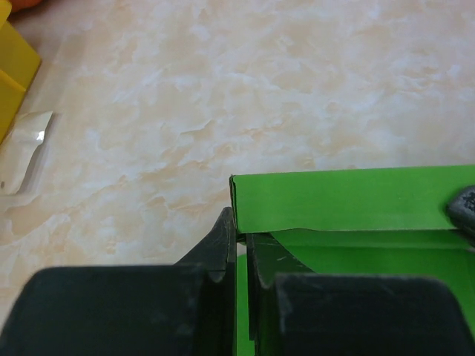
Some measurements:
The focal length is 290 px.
Should the TCP slide left or right to align with the yellow tray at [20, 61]? -> Left
How far in the gripper's pointing direction does the yellow tray lie beyond the fingertips? In meters, please. -> 0.164 m
